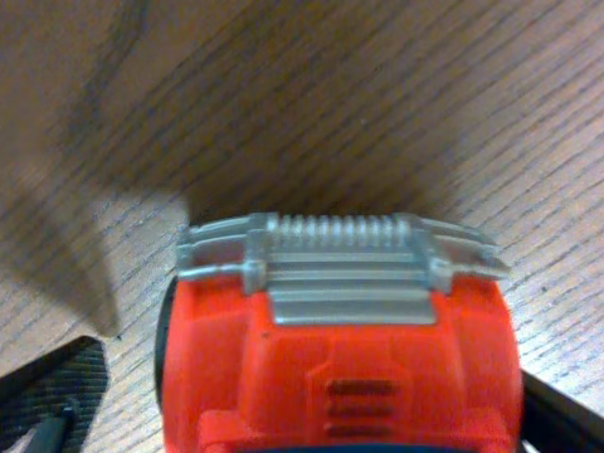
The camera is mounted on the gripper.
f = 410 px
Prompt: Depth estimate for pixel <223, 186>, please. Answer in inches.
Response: ~3.4in

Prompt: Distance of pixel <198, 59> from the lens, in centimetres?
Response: ~7.7cm

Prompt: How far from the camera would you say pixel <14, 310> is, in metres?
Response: ~0.097m

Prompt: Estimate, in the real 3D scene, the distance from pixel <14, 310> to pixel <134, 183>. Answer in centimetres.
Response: ~4.7cm

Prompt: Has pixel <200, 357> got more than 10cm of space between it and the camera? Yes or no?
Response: No

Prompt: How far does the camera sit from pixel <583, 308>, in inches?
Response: ~4.1in

